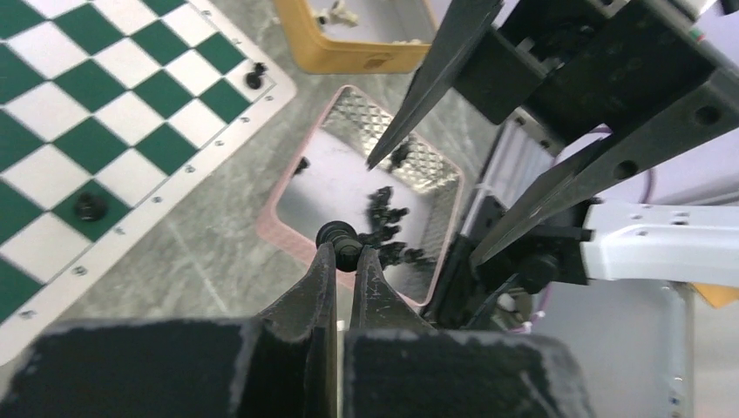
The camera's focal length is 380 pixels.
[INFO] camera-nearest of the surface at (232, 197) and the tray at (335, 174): the surface at (232, 197)
